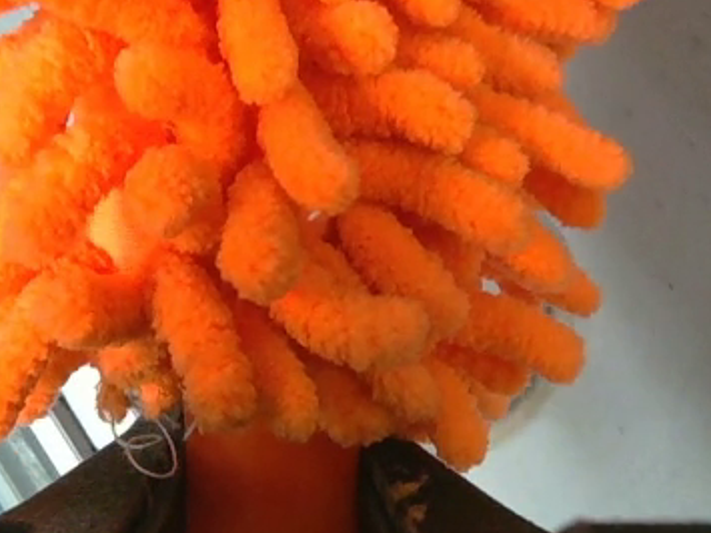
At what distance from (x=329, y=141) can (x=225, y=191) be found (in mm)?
13

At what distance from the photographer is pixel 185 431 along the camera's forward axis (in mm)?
107

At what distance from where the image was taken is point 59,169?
0.08m

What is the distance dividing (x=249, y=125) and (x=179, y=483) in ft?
0.14

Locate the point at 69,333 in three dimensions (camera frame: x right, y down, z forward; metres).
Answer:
(-0.031, 0.007, 0.082)

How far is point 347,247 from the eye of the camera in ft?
0.32

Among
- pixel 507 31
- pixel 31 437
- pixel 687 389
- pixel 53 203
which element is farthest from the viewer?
pixel 31 437

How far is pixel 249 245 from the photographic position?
0.08m

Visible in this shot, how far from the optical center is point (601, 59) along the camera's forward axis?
246mm

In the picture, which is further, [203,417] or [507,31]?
[507,31]

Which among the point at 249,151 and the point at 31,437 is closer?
the point at 249,151

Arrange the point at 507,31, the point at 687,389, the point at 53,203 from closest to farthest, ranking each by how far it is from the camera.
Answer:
the point at 53,203 < the point at 507,31 < the point at 687,389

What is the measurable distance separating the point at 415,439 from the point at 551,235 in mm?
33

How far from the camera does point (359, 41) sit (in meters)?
0.09

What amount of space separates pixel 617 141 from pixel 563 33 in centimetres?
14.6

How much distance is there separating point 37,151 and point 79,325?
0.81 inches

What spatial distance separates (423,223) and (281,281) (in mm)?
25

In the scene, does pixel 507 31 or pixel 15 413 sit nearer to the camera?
pixel 15 413

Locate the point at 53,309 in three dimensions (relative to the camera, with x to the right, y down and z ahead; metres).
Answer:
(-0.032, 0.005, 0.082)

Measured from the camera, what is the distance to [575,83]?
0.811 feet

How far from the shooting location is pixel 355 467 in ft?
0.34

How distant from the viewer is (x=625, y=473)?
254 mm

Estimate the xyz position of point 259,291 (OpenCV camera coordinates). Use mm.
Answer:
(-10, 3, 85)
